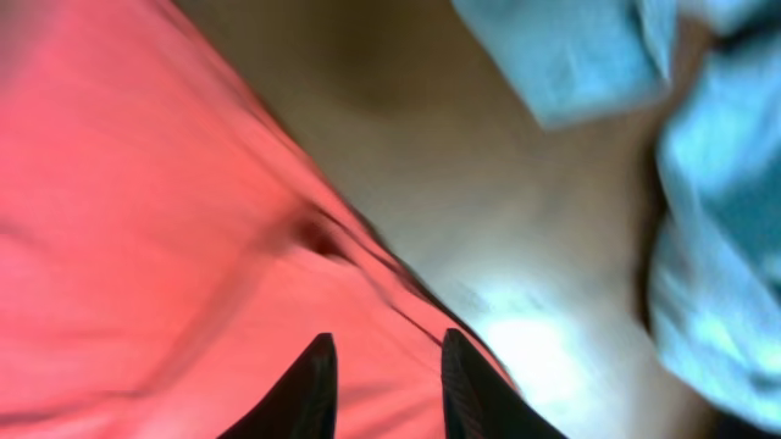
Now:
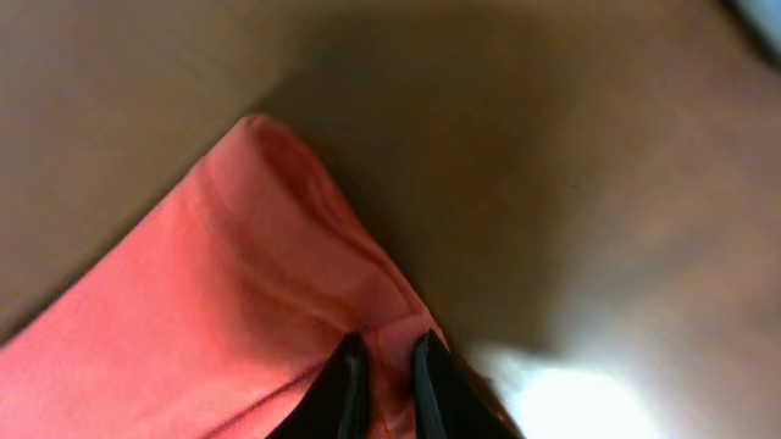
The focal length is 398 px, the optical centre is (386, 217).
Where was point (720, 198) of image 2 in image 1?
[507, 162]
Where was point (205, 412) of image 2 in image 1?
[246, 308]
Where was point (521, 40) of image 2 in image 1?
[404, 86]
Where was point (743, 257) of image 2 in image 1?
[520, 191]
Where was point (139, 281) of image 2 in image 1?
[196, 235]
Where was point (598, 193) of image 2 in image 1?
[450, 164]
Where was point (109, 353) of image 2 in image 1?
[180, 282]
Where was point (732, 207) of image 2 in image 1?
[513, 167]
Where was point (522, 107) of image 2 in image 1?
[408, 122]
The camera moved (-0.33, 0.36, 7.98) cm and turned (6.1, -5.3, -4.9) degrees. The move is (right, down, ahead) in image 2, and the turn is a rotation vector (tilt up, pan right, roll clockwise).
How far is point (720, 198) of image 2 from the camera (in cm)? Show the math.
Match in image 1: (507, 162)
Lens distortion: small
Corrected for the turn = (507, 162) rotated by (-6.1, 5.3, 4.9) degrees = (550, 216)
Parallax in x = 550 - 720 = -170 px
Pixels from centre = 550 - 386 = 164 px
Depth = (focal length × move right - pixels from centre × move ahead) / parallax = (398 × (-0.33) - 164 × 7.98) / (-170) = (-131.34 - 1308.72) / (-170) = -1440.06 / (-170) = 8.5 cm
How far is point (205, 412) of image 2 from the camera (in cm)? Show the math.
Match in image 1: (246, 308)
Lens distortion: small
Corrected for the turn = (246, 308) rotated by (-6.1, 5.3, 4.9) degrees = (274, 340)
Parallax in y = 340 - 412 = -72 px
Pixels from centre = 340 - 217 = 123 px
Depth = (focal length × move down - pixels from centre × move ahead) / parallax = (398 × 0.36 - 123 × 7.98) / (-72) = (143.28 - 981.54) / (-72) = -838.26 / (-72) = 11.6 cm
